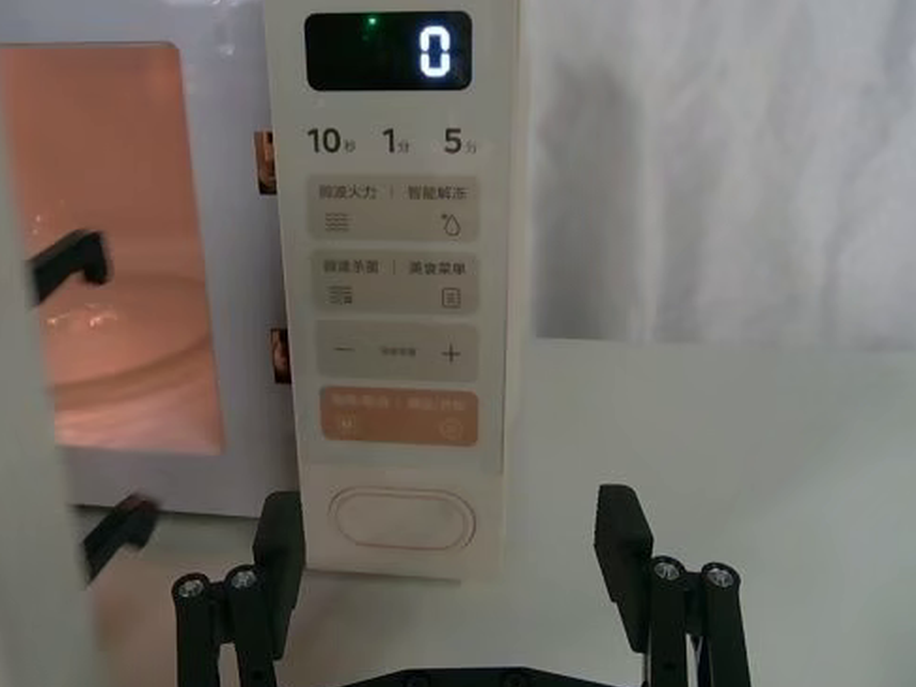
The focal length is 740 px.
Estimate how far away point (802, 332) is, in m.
0.624
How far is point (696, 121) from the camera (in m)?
0.580
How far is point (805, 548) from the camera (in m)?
0.336
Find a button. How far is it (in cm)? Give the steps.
Position in the image: (401, 520)
Endpoints: (329, 515), (474, 522)
Span in the image = √((474 − 329)² + (522 − 515)²) = 145 px
Real span ≈ 5.8 cm
Depth = focal length × real span ÷ span in the image = 740 × 5.8 ÷ 145 = 29.6 cm
